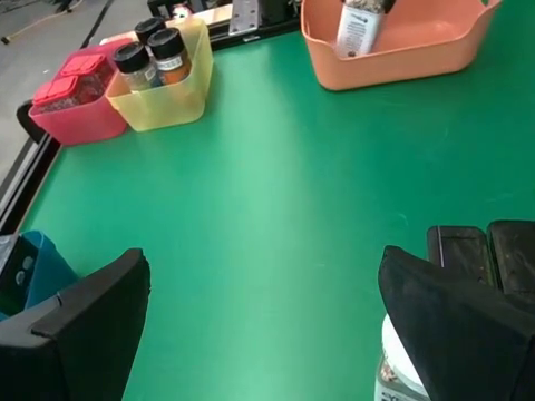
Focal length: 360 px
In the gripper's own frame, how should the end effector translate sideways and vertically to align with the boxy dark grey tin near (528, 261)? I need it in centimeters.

15.2 cm to the right, 4.0 cm down

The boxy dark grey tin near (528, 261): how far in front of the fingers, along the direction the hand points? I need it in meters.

About 0.076 m

